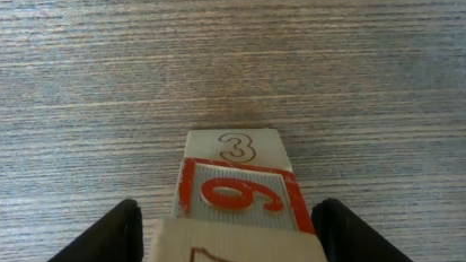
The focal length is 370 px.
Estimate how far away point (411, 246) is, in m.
0.143
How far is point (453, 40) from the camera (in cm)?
11.9
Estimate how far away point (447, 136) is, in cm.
12.9
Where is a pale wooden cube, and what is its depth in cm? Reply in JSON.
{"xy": [213, 256], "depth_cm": 6.0}
